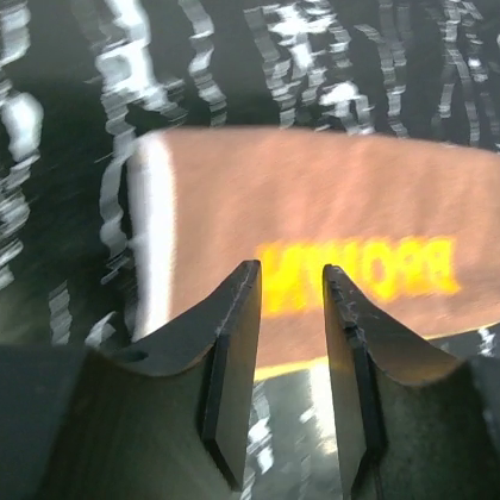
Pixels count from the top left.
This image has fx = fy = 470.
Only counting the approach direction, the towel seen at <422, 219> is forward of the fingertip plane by 0.104m.
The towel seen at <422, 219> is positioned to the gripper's right.
